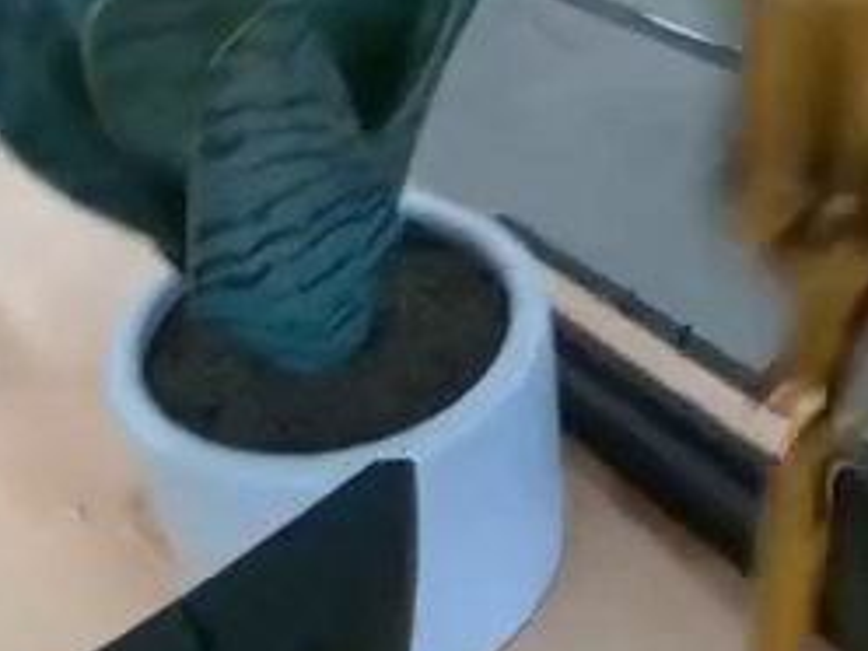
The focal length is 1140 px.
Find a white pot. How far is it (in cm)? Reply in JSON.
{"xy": [225, 491], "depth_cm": 21.8}
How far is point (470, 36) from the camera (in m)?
2.531
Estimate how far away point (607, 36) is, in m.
2.463
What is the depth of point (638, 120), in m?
2.177
